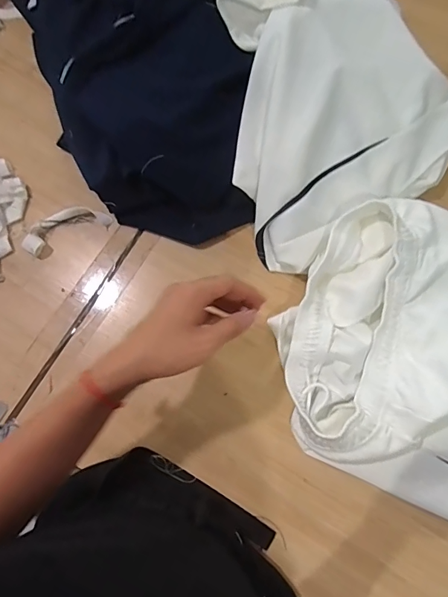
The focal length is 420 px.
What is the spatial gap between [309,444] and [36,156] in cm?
56.5

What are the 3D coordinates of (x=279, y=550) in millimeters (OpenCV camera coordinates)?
(66, 302, 500)

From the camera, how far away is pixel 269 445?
53.2cm

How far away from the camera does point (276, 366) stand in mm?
550

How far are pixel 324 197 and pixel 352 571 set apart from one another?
460 millimetres

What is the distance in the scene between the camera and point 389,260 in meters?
0.522

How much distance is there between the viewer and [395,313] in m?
0.537

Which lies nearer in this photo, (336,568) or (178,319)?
(178,319)

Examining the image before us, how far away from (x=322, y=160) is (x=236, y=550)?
1.525 feet

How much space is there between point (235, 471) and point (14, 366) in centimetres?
32.5

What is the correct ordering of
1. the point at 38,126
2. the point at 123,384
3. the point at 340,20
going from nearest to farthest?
the point at 123,384 → the point at 340,20 → the point at 38,126

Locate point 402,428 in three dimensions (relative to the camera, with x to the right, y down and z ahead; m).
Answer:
(0.207, 0.151, 0.486)

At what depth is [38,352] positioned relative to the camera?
0.564 m

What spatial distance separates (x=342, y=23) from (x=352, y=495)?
57.1 centimetres

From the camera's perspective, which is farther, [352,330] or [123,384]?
[352,330]

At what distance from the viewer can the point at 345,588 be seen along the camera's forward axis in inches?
19.49

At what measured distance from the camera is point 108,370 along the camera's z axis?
1.224 feet

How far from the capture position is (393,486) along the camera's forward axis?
0.506 m

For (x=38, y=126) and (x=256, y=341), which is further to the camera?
(x=38, y=126)

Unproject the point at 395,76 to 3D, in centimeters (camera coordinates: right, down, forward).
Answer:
(20.8, -26.9, 50.8)

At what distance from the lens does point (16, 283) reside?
0.591m

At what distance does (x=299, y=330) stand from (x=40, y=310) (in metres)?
0.353

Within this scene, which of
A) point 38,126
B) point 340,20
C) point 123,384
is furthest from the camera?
point 38,126
